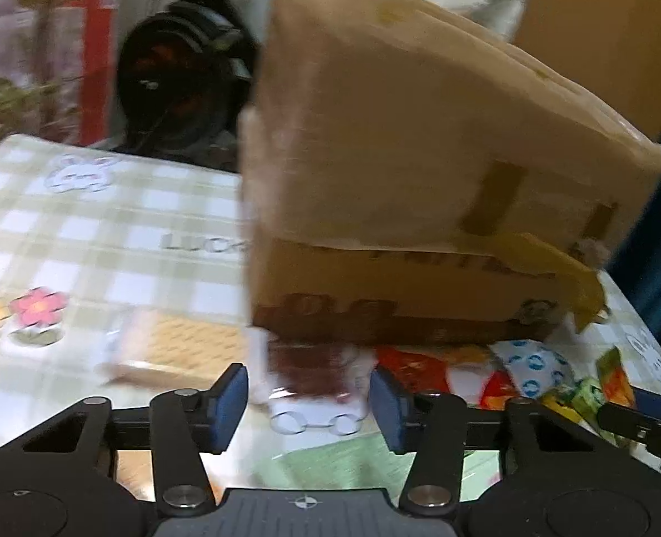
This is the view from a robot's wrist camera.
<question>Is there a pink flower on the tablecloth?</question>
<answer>Yes, a pink flower is printed on the left side of the tablecloth.</answer>
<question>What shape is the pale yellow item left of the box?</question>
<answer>Roughly rectangular.</answer>
<question>Let me know the depth of the spot at pixel column 498, row 336. In inches, please. No need to be exact.</question>
<answer>14</answer>
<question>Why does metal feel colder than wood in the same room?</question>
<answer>Metal conducts heat away from your skin faster than wood does.</answer>
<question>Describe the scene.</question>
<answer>A black two-fingered gripper reaches over a table with a pale checked cloth printed with cartoon designs. A large brown cardboard box with tape on it stands on the table, with several small packaged items in front of it. A round black object is in the blurry background.</answer>
